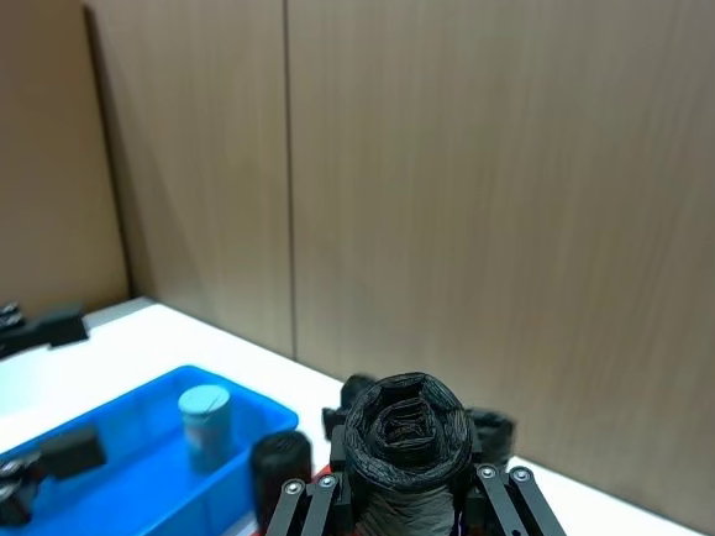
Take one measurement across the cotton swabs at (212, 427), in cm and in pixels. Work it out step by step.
Actual span ≈ 4.5 cm
Opposite edges: (185, 433), (231, 424)
Span in the image = sqrt((231 - 185)^2 + (433 - 424)^2) = 47 px
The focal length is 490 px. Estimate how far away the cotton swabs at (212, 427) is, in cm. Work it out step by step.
Distance = focal length * actual span / span in the image = 490 * 4.5 / 47 = 46.9 cm
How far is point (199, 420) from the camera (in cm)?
47.7
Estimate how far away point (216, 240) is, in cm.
72.9
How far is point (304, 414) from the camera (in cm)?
61.7
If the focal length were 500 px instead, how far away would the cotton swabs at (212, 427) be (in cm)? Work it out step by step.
Distance = focal length * actual span / span in the image = 500 * 4.5 / 47 = 47.9 cm
